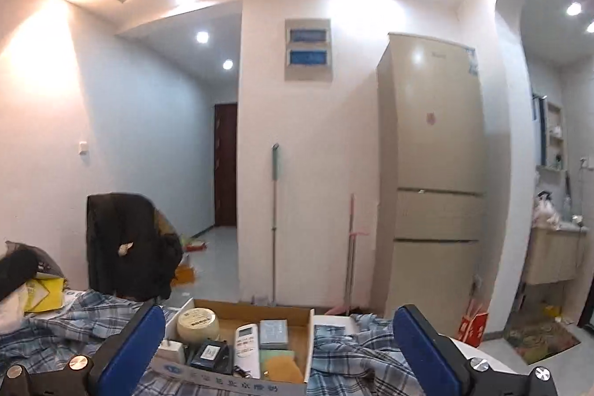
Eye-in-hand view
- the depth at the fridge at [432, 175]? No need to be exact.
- 1149mm
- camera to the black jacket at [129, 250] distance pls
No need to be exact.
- 1429mm
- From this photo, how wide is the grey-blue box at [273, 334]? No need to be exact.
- 48mm
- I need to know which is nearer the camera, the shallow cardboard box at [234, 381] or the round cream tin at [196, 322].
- the shallow cardboard box
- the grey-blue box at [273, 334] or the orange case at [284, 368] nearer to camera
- the orange case
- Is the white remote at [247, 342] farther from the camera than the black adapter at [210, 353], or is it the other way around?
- the white remote
